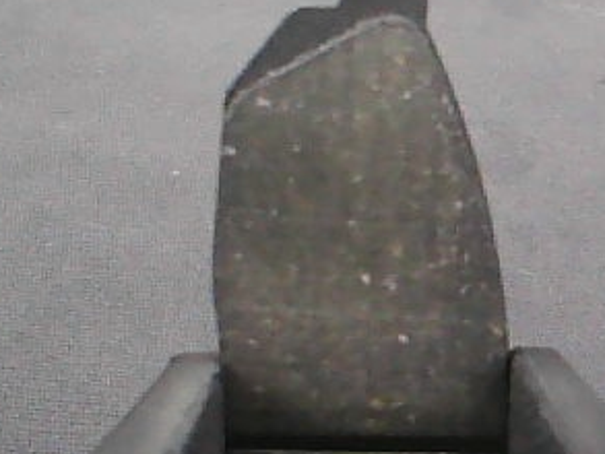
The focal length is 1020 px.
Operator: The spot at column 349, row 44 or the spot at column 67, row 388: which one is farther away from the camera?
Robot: The spot at column 67, row 388
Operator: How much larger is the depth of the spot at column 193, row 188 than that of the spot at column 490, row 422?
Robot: 0.396 m
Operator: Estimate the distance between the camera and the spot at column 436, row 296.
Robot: 0.128 m
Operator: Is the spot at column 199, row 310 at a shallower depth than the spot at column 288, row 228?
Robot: No
